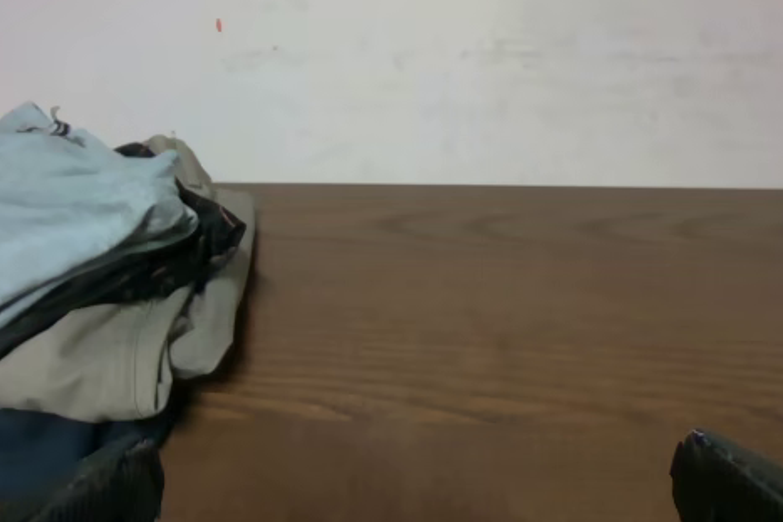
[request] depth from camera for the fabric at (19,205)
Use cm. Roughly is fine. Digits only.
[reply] 29
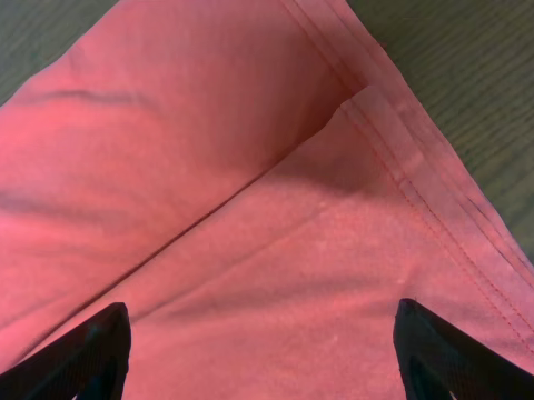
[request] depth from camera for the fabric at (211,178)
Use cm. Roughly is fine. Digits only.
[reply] 21
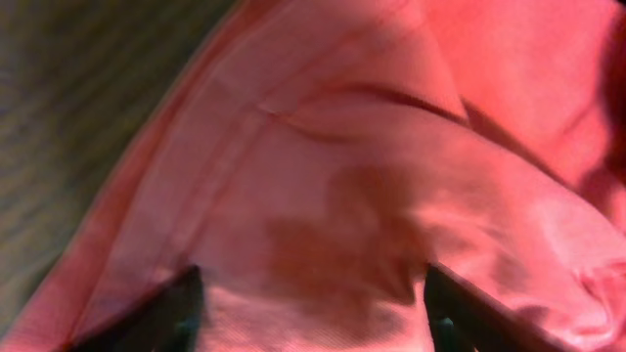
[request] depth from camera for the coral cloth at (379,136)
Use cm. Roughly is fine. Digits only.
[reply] 10
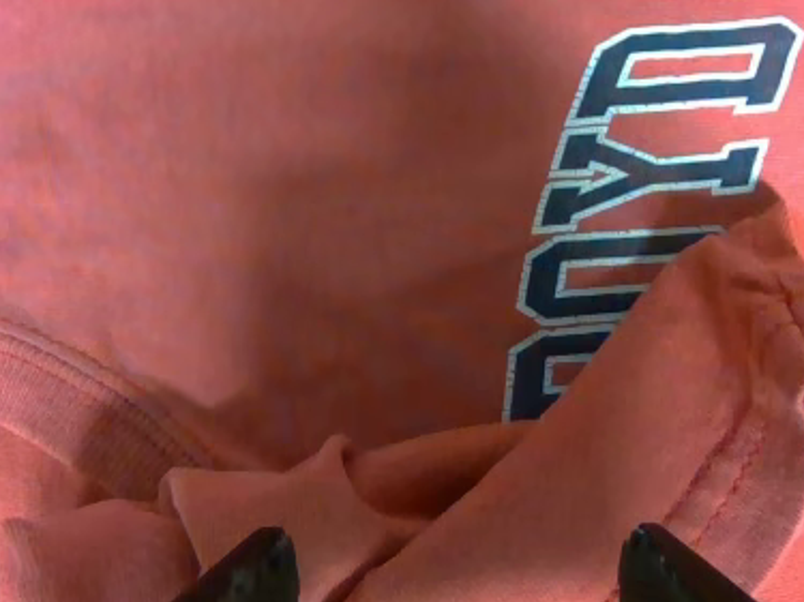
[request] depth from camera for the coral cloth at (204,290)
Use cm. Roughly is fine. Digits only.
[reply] 14
